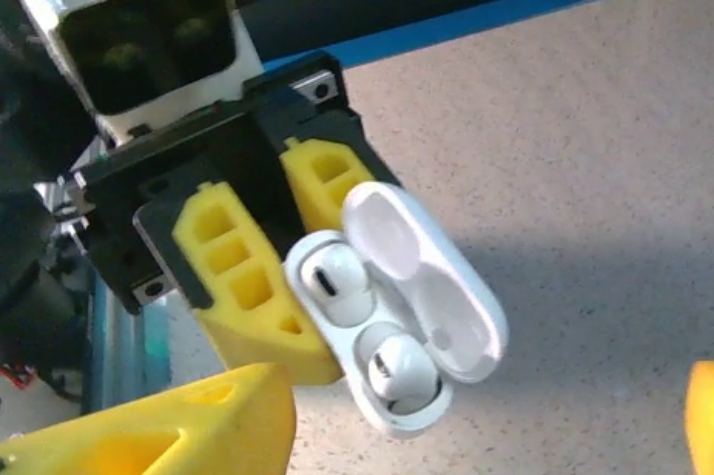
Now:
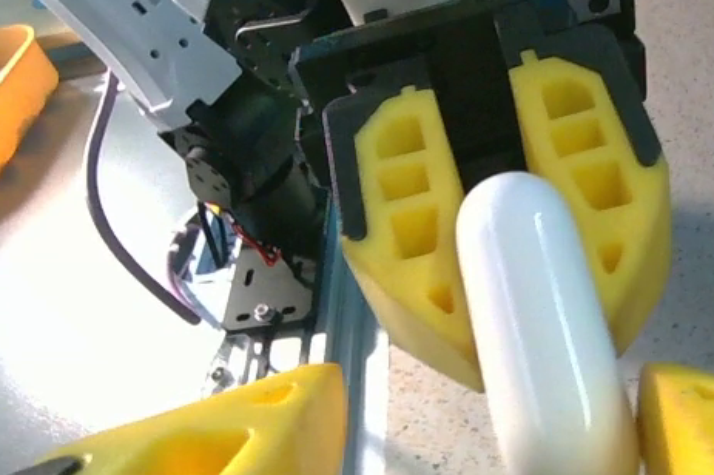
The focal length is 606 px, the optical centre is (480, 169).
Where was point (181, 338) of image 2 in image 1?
out of view
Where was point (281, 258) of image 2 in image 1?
[37, 377]
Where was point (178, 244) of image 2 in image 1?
out of view
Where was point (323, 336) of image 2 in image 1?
hidden
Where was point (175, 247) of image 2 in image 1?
out of view
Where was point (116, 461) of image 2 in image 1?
on the gripper
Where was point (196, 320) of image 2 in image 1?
out of view
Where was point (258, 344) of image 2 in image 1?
out of view
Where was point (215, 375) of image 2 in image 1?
out of view
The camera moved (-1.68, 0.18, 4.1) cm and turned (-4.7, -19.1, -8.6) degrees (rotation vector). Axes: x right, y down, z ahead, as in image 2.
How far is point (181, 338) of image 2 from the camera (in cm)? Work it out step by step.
In image 1: out of view, so can't triangulate
Depth: about 44.8 cm
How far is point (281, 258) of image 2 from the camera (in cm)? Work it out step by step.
In image 1: (37, 377)
Lens distortion: small
Without the rotation = (37, 377) rotated by (4.7, 19.1, 8.6) degrees = (282, 252)
Parallax in y = 252 - 258 = -6 px, too small to triangulate
Depth: about 46.1 cm
